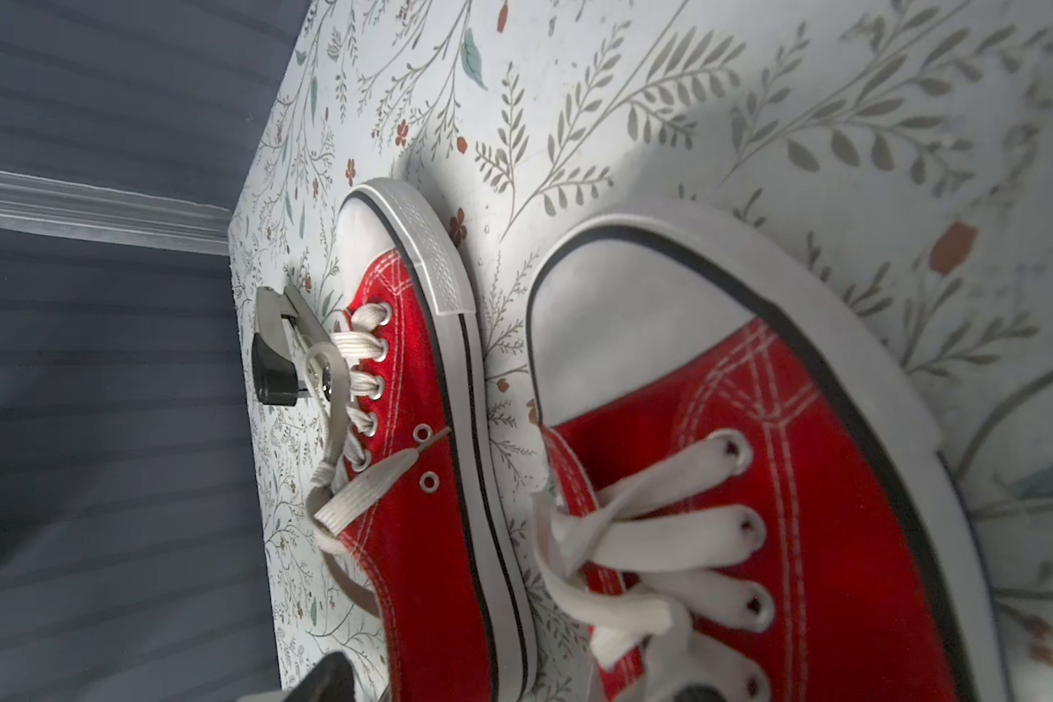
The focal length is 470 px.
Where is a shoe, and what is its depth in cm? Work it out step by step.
Position in the image: (400, 502)
Endpoints: (307, 500), (489, 444)
Apparent size = sqrt((489 - 307)^2 + (500 - 444)^2) = 190 px
Physical size: about 8.3 cm
Depth = focal length * physical size / apparent size = 470 * 8.3 / 190 = 20.5 cm
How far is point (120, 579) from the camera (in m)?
0.552
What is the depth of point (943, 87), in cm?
10.1
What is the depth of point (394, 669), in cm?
18.3
